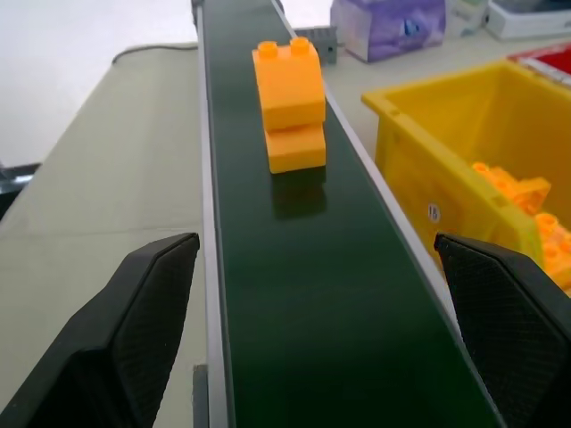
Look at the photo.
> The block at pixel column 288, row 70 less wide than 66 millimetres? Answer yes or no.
yes
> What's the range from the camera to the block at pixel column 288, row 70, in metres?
0.162 metres
